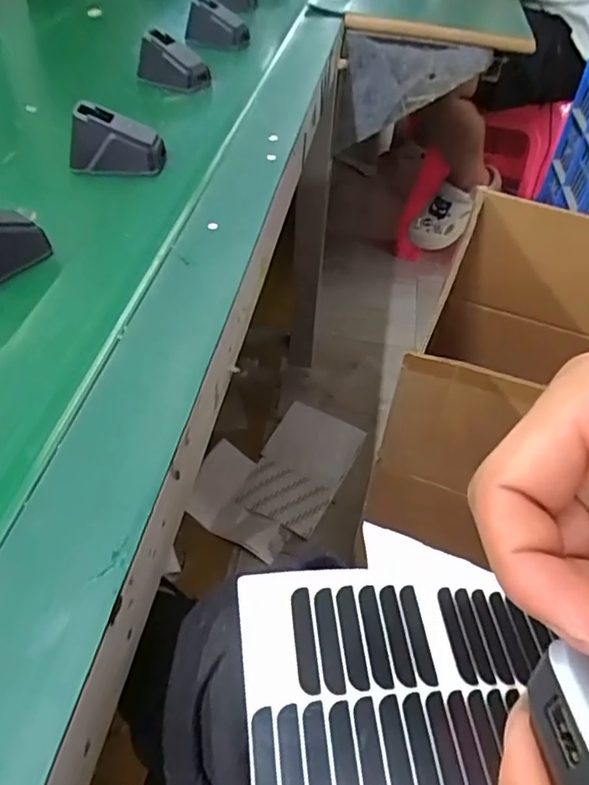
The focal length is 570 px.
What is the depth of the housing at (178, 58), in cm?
57.2
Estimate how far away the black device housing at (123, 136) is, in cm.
43.6
